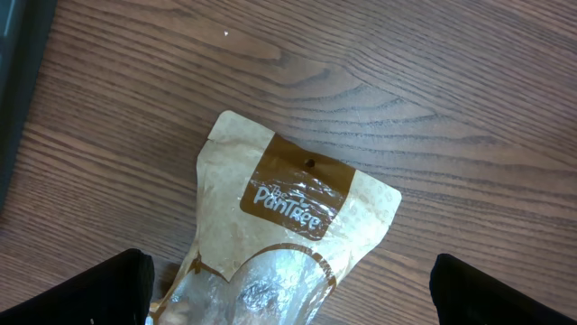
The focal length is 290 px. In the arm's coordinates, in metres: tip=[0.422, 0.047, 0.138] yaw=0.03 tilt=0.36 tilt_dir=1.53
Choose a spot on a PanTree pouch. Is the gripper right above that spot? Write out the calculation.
PanTree pouch: at (295, 212)
Going straight down, the gripper lands at: (284, 193)
Error right in the image ≈ 0.009 m
Error up in the image ≈ -0.014 m
Image right, in the arm's axes = (cos(yaw), sin(yaw)) = (cos(0.03), sin(0.03)) = (1.000, 0.030)
Image up, in the arm's axes = (-sin(yaw), cos(yaw)) = (-0.030, 1.000)
Move = error right × image right + error up × image up = 0.009 × (1.000, 0.030) + (-0.014) × (-0.030, 1.000) = (0.009, -0.014) m
Goal = tip + move = (0.422, 0.047) + (0.009, -0.014) = (0.431, 0.033) m
Length of the move = √(0.009² + (-0.014)²) = 0.017 m
Lined up (within 0.02 m)? 0.017 < 0.02, so yes
